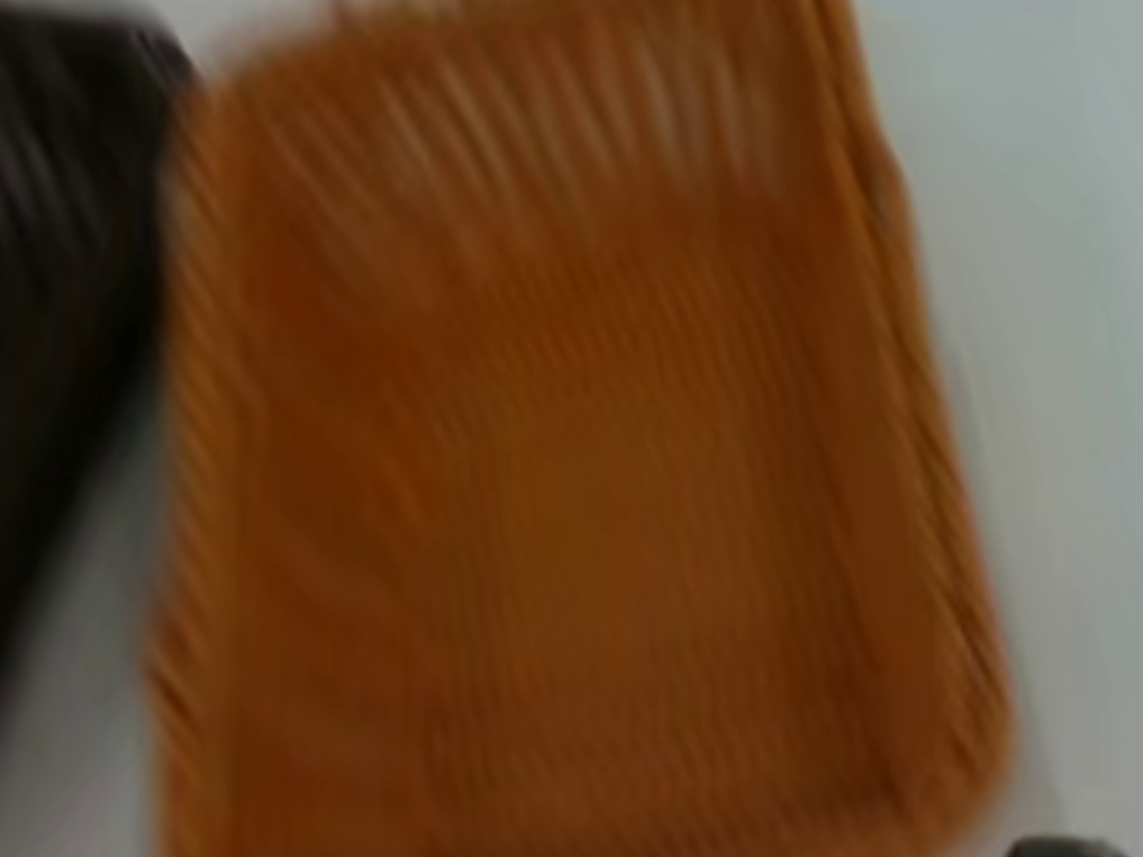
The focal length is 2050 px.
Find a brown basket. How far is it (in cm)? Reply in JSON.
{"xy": [578, 649], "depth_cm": 57.0}
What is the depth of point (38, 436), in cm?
58.4
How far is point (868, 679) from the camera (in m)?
0.551
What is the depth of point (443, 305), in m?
0.648
